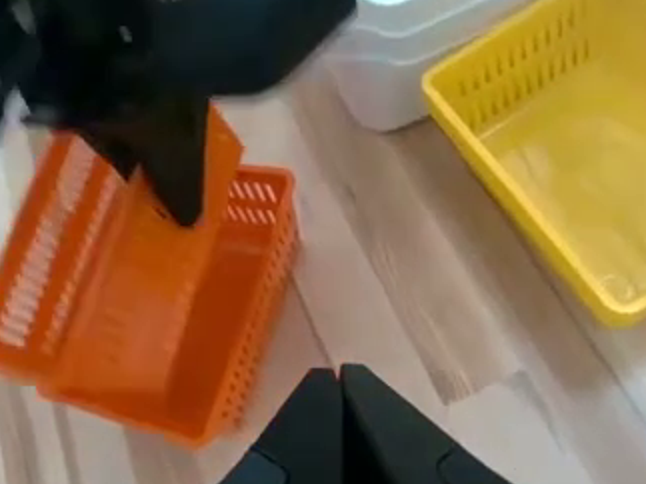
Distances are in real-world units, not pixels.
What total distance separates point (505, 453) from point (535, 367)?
0.152 ft

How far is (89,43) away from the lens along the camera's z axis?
21.9 cm

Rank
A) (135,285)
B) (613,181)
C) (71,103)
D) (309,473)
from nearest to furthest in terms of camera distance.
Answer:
(309,473) < (71,103) < (135,285) < (613,181)

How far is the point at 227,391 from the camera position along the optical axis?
336 millimetres

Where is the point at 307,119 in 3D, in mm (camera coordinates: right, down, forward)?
(-12, -82, 445)

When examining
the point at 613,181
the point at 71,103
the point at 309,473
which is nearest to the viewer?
the point at 309,473

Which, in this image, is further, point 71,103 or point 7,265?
point 7,265

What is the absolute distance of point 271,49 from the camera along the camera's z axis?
186mm

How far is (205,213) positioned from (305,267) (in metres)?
0.102

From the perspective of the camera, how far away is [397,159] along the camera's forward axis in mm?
413

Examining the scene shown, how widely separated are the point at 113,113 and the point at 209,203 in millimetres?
84

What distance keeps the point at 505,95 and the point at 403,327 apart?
0.140 meters

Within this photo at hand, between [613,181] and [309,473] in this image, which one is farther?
[613,181]

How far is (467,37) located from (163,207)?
19.1cm

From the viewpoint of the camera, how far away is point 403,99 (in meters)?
0.392

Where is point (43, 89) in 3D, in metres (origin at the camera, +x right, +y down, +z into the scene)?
(-0.103, -0.057, 0.236)

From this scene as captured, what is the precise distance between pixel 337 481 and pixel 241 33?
0.146 metres

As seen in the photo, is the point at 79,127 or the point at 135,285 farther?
the point at 135,285

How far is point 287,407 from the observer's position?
8.7 cm

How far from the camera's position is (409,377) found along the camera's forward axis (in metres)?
0.353

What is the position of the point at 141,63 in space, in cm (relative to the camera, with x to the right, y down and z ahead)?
(-6.3, -6.2, 22.5)

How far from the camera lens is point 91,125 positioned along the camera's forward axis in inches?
9.75

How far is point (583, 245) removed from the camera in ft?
1.163
